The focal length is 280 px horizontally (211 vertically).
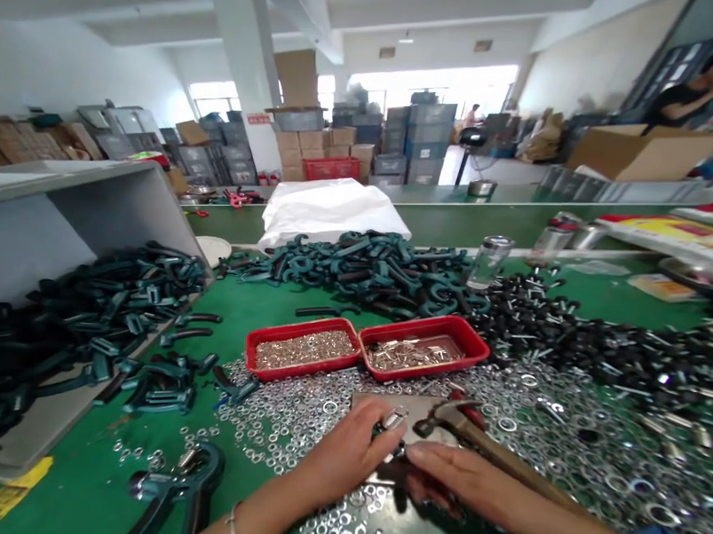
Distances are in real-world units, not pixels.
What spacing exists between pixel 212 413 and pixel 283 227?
0.622 m

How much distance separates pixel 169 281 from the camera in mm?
633

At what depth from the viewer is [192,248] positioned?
71.3cm

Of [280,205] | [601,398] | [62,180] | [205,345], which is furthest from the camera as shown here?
[280,205]

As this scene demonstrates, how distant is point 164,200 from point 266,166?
448.9cm

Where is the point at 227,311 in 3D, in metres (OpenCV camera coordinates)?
(-0.328, 0.150, 0.666)

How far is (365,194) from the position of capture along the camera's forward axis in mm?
987

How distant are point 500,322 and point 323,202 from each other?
690mm

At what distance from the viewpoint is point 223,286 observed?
2.518 feet

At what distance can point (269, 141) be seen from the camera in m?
3.997

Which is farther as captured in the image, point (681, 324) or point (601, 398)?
point (681, 324)

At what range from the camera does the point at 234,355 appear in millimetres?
517

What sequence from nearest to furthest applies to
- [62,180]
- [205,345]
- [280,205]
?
1. [62,180]
2. [205,345]
3. [280,205]

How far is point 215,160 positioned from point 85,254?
482.5cm

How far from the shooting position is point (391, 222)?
36.61 inches

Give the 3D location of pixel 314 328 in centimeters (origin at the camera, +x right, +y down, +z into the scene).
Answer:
(-8.6, 16.4, 53.0)

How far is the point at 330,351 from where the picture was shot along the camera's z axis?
0.503 meters

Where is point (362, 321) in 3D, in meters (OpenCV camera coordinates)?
(0.013, 0.170, 0.624)

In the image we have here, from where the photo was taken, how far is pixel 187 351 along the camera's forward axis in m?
0.515

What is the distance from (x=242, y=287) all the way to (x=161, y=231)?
0.872 feet

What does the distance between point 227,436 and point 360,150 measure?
482.5cm

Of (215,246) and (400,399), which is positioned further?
(215,246)

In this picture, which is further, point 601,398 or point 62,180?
point 601,398
